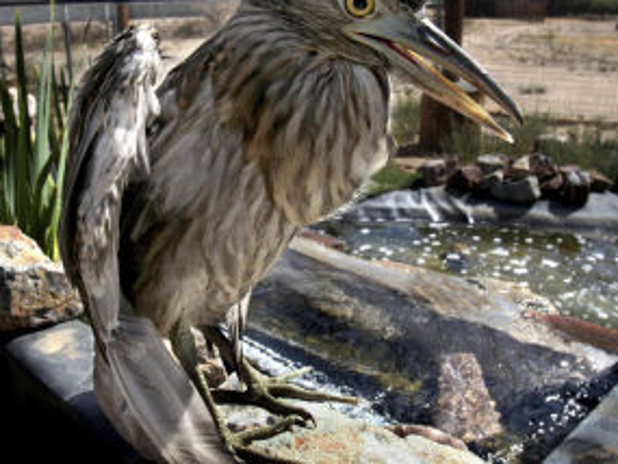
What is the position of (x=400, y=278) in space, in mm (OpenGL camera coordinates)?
(406, -210, -3170)

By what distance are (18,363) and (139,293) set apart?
55 cm

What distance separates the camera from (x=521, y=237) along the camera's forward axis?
4.96m

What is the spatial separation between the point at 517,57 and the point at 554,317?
34.2ft

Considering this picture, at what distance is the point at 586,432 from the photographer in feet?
4.77

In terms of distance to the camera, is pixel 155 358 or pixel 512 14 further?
pixel 512 14

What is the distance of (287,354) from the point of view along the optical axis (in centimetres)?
257

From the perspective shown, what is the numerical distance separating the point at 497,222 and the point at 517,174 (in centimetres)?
47

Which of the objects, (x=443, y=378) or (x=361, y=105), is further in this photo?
(x=443, y=378)

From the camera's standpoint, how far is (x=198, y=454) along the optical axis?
111 centimetres

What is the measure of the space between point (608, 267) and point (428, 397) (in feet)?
8.66

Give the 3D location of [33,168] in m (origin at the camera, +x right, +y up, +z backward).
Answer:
(-0.99, 0.23, -2.61)

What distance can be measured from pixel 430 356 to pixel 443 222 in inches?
113

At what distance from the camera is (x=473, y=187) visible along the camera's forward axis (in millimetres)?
5506

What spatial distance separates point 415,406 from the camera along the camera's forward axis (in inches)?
87.9

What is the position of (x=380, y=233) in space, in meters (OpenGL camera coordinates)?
(0.51, -0.01, -5.05)

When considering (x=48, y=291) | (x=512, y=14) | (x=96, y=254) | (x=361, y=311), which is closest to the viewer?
(x=96, y=254)

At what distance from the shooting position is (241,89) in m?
1.16

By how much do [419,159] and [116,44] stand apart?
248 inches

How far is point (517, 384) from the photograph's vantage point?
2347mm

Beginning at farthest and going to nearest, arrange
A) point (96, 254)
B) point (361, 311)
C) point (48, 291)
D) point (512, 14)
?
point (512, 14) > point (361, 311) > point (48, 291) > point (96, 254)

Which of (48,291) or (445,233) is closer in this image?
(48,291)

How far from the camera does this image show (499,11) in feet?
29.9
